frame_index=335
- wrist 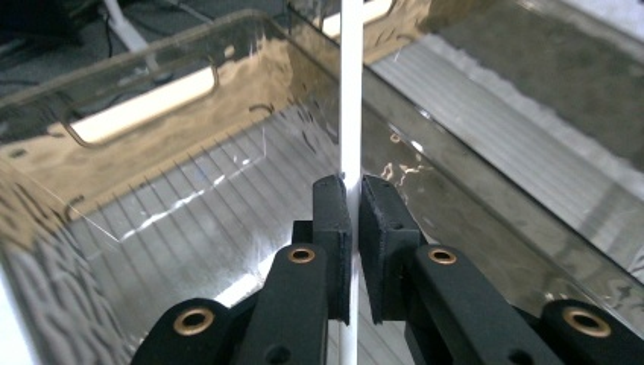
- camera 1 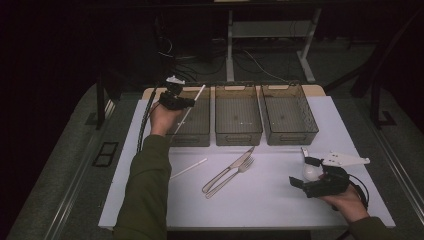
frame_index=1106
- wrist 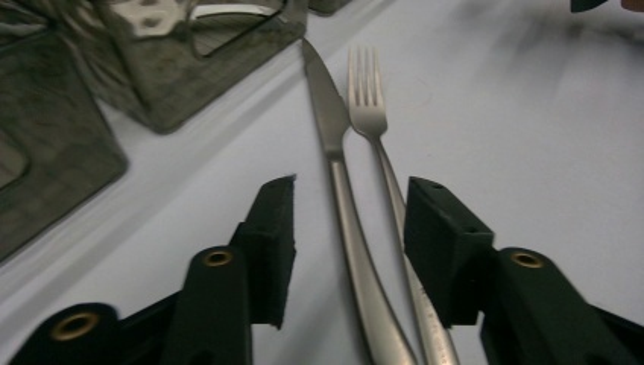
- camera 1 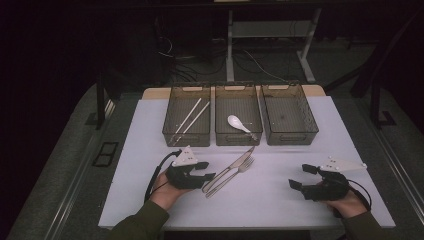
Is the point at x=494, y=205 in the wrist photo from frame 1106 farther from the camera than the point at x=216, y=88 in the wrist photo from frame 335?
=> no
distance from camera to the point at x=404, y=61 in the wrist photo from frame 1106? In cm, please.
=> 25.7
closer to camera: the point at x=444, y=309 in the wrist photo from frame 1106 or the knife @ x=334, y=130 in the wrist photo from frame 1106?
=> point at x=444, y=309 in the wrist photo from frame 1106
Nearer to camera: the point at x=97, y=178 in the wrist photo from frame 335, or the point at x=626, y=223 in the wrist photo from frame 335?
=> point at x=97, y=178 in the wrist photo from frame 335
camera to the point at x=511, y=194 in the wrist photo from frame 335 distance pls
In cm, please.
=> 14.6
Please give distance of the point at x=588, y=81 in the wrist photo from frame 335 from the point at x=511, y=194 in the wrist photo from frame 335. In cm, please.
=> 16.6
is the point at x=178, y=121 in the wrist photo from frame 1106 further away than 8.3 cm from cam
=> yes
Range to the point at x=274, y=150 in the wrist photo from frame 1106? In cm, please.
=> 19.3
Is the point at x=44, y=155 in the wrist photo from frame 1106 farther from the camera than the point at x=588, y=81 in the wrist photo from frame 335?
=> no
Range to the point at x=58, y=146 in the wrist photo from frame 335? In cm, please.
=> 17.3
